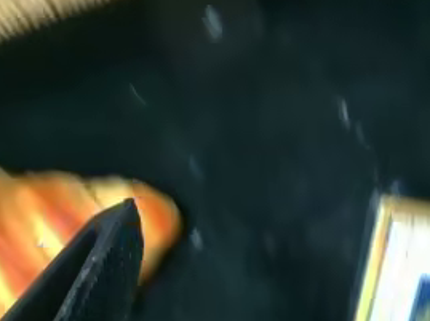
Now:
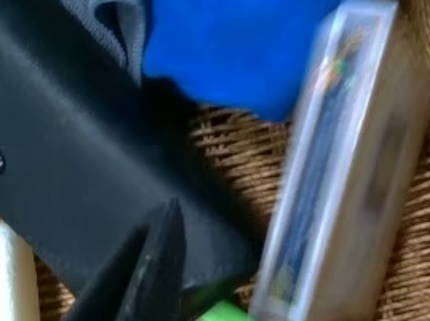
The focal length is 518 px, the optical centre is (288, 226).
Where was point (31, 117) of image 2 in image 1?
out of view
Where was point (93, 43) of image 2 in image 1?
out of view
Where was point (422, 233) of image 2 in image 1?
out of view
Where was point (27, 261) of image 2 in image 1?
out of view
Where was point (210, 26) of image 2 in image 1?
out of view
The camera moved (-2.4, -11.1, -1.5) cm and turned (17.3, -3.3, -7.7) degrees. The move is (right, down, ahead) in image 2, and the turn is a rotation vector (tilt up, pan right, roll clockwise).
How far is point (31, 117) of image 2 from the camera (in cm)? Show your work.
Same point in image 1: out of view, so can't triangulate
Estimated depth ≈ 16.8 cm
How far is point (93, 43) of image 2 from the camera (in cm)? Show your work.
Same point in image 1: out of view, so can't triangulate
Estimated depth ≈ 17.7 cm
